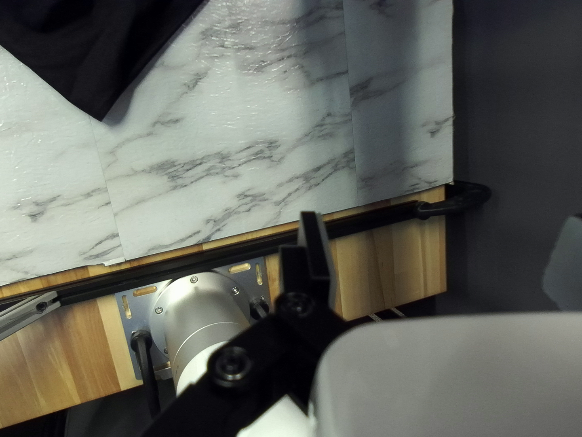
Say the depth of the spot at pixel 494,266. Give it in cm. Around 68.3 centimeters.
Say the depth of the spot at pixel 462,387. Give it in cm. Around 6.9 centimeters.
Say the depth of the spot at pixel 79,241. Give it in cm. Around 45.6 centimeters.
